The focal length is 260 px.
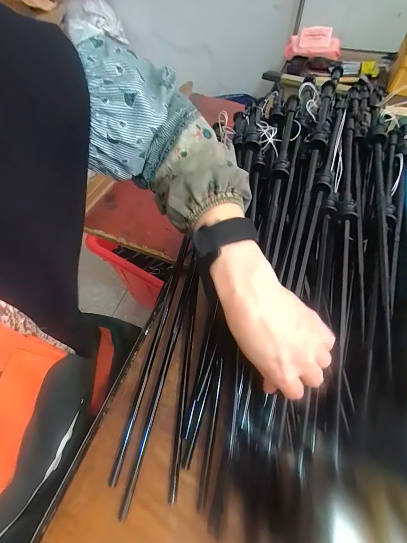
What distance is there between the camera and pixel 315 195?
373mm

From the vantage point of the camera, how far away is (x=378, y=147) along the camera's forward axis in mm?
428

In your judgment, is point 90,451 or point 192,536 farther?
point 90,451

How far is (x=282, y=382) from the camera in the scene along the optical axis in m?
0.222

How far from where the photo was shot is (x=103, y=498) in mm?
269

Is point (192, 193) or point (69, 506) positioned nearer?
point (192, 193)

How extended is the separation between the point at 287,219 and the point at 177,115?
225 millimetres

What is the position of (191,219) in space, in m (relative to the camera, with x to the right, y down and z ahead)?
(-0.011, -0.049, 0.248)

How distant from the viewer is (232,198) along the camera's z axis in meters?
0.243

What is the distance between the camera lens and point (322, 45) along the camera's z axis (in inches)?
34.02

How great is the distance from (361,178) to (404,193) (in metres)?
0.063

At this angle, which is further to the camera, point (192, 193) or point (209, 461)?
point (209, 461)

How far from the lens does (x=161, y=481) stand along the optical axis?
277 mm

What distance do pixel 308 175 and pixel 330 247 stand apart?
0.114m

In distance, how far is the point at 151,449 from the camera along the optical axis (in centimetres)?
29.3

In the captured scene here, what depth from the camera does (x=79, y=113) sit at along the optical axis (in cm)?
20.0

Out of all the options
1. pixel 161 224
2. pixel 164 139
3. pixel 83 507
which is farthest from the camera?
pixel 161 224

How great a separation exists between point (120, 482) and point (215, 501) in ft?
0.331

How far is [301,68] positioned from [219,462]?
109.4 cm

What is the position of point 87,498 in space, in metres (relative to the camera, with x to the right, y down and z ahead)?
(-0.118, 0.232, 0.269)

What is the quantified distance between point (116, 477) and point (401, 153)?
59.0 centimetres

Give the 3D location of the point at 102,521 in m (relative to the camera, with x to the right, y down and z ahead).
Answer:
(-0.100, 0.247, 0.261)

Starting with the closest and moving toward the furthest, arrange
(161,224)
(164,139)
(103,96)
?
(103,96)
(164,139)
(161,224)
